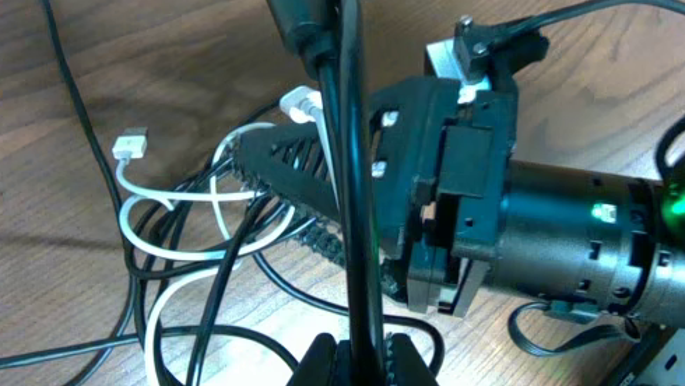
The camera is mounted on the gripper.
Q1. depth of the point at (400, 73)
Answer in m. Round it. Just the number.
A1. 0.34

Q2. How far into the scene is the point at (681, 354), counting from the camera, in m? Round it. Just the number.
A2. 0.35

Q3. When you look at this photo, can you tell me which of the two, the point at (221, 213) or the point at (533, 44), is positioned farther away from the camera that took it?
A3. point at (221, 213)

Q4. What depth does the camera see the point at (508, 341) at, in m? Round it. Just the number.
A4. 0.35

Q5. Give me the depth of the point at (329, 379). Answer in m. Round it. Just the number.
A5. 0.07

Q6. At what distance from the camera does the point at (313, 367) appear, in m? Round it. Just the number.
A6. 0.08

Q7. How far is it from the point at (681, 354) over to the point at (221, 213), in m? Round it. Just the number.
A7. 0.38

